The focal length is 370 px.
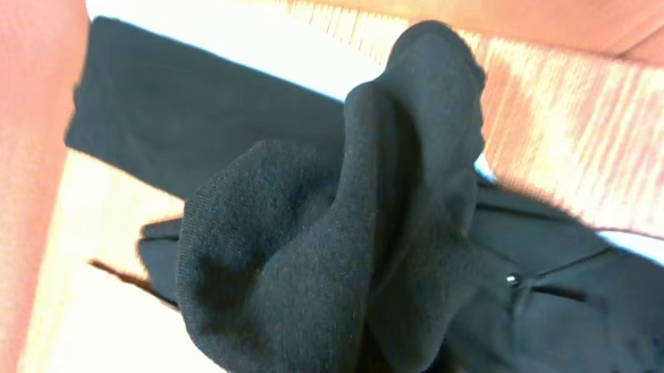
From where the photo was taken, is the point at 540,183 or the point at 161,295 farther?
the point at 161,295

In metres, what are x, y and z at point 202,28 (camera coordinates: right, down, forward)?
(-0.136, -0.166, 0.389)

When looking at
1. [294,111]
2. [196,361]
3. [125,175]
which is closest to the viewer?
[294,111]

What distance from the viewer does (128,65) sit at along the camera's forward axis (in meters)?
0.41

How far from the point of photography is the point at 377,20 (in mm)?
333

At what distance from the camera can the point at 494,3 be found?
305mm

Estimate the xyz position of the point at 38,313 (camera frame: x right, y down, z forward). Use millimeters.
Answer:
(-392, 170, 485)

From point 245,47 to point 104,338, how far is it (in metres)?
0.39

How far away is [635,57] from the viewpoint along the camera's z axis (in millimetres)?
272

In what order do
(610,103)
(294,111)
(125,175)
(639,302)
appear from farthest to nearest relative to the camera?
(125,175)
(294,111)
(610,103)
(639,302)

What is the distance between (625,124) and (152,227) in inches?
17.94

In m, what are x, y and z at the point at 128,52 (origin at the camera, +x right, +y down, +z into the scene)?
(-0.231, -0.152, 0.417)

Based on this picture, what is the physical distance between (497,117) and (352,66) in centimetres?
13.3

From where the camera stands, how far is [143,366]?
43.0 cm

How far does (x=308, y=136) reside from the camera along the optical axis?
1.103 ft

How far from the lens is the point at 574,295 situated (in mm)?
262

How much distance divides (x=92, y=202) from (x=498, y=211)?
45.9 centimetres

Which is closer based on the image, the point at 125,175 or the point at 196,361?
the point at 196,361

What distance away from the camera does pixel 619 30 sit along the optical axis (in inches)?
10.83

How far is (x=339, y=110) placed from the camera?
0.33 meters

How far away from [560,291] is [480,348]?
0.241 ft

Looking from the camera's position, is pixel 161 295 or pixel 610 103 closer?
pixel 610 103

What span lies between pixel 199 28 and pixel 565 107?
1.162 ft
